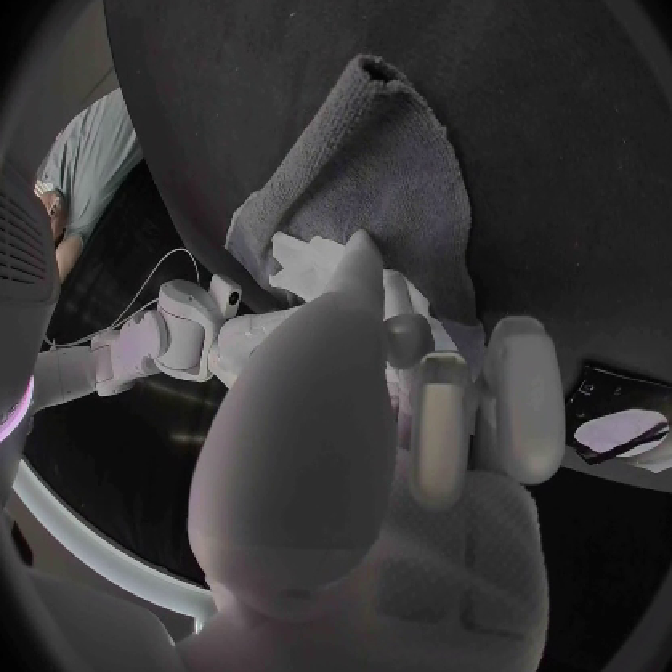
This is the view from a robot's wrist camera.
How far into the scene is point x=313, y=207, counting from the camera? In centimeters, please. 12.5 cm
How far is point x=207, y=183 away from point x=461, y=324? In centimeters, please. 24.1 cm
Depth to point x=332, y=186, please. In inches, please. 4.1 in
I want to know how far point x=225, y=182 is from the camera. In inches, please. 6.2 in
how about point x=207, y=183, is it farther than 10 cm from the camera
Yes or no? yes
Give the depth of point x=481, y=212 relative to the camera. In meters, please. 0.066 m
